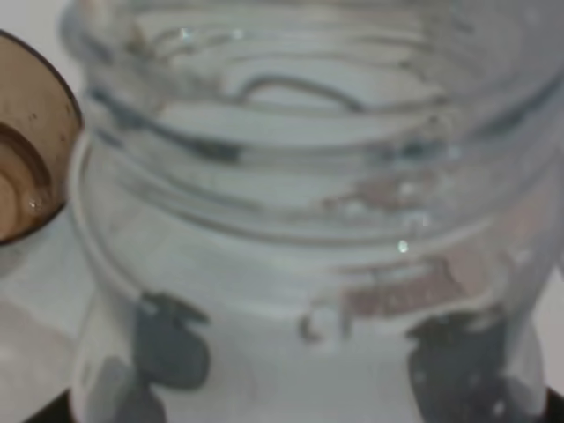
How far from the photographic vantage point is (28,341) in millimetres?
239

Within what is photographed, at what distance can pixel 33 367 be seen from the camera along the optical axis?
0.779 ft

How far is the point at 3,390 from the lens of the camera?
23.0 cm

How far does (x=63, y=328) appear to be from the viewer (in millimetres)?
247

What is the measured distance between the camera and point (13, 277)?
240 mm

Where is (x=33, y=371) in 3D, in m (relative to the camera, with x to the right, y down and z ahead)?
(-0.110, 0.069, 0.237)

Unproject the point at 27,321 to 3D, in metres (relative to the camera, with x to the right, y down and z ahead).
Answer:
(-0.114, 0.048, 0.240)

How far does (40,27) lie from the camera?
268 millimetres

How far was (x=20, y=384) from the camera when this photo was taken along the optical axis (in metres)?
0.233

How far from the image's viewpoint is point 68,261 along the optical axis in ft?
0.833

